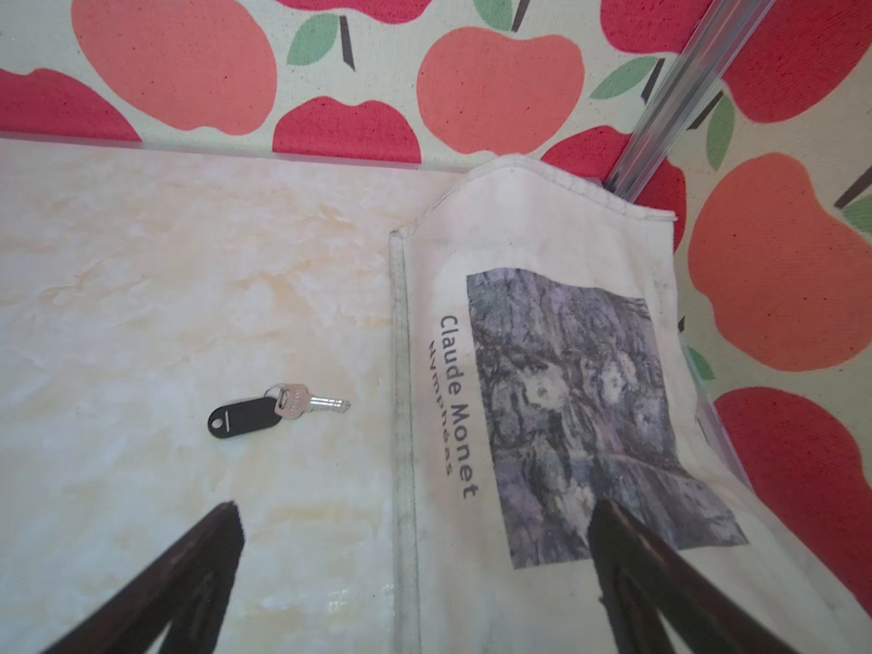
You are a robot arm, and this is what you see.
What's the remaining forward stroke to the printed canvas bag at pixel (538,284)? Approximately 17.4 cm.
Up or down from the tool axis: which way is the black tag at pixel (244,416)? In gripper coordinates, pointing straight at the black tag at pixel (244,416) requires the gripper to move down.
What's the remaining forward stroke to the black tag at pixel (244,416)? Approximately 14.0 cm.
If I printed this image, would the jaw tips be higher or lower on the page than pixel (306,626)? In the image, the jaw tips appear higher than pixel (306,626).
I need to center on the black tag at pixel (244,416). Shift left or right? Left, I think.
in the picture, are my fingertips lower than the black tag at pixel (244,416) Yes.
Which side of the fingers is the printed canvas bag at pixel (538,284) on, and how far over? For the printed canvas bag at pixel (538,284): 8.9 cm right.
